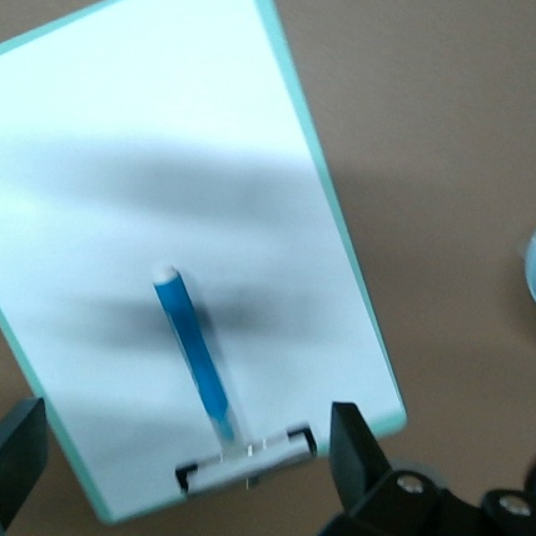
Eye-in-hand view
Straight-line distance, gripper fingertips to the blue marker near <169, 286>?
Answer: 12.7 centimeters.
